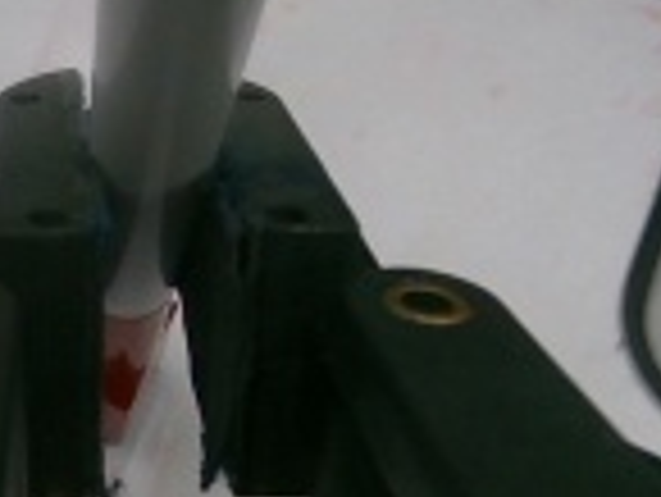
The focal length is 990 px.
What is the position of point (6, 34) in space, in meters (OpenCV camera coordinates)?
(-0.058, -0.039, 0.169)

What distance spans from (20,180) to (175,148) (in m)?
0.014

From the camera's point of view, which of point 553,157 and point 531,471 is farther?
point 553,157

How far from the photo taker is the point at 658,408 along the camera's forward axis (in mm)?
156

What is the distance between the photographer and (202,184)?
0.093m

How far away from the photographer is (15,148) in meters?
0.090

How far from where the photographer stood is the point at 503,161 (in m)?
0.173

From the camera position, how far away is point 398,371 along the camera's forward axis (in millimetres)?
73

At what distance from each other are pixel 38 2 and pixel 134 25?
111mm

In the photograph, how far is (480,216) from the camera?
16.6 centimetres

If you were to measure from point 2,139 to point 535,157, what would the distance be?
10.5 cm

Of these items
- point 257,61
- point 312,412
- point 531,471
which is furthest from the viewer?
point 257,61

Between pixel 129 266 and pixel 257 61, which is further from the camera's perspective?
pixel 257 61

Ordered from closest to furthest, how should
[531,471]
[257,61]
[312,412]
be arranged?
[531,471] → [312,412] → [257,61]

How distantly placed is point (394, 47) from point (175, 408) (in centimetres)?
7.8

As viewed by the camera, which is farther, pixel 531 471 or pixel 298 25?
pixel 298 25

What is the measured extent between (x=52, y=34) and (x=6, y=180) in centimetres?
9.5

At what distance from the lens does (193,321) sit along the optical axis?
0.098m

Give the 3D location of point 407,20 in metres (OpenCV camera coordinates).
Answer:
(0.013, -0.041, 0.185)

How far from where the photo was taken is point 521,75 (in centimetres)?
18.3

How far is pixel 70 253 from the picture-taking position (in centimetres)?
7.8

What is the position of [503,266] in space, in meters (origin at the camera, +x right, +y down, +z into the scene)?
(0.025, 0.003, 0.163)

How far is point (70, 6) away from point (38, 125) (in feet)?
0.290
